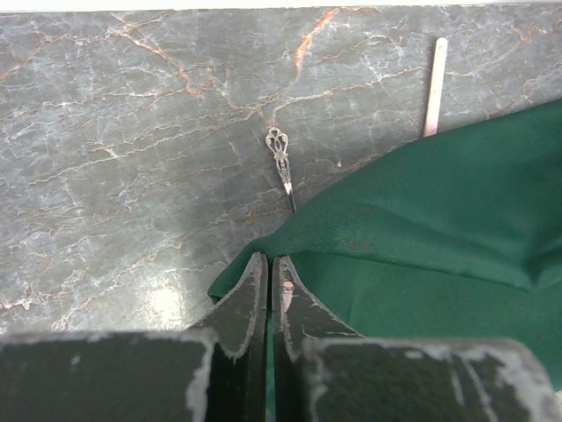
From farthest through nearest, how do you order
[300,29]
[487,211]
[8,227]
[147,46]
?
1. [487,211]
2. [300,29]
3. [147,46]
4. [8,227]

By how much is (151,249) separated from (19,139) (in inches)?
5.38

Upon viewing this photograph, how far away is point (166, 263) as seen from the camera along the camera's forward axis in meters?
0.32

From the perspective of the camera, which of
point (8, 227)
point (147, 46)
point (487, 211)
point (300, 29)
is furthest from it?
point (487, 211)

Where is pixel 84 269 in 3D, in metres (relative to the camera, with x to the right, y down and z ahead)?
(-0.161, 0.048, 0.310)

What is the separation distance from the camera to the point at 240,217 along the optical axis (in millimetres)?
339

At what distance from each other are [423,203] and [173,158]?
235 mm

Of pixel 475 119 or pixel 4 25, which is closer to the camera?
pixel 4 25

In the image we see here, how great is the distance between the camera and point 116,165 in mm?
319

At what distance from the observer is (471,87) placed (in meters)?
0.40

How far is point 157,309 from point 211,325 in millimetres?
261

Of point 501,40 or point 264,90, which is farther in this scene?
point 501,40

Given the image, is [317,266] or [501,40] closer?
[317,266]

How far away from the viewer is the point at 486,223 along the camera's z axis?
38.9 cm

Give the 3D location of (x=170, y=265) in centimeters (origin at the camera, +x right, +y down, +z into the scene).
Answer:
(-9.4, 4.6, 32.4)

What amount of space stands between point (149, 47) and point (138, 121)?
0.215 feet

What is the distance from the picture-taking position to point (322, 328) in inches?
3.12

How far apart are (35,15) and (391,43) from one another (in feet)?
1.05

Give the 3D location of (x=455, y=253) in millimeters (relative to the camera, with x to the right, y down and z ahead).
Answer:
(169, 41, 371)

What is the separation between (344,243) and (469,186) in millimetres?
154

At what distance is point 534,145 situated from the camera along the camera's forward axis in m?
0.41

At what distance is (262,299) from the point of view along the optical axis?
98 millimetres

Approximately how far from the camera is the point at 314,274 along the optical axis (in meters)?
0.34
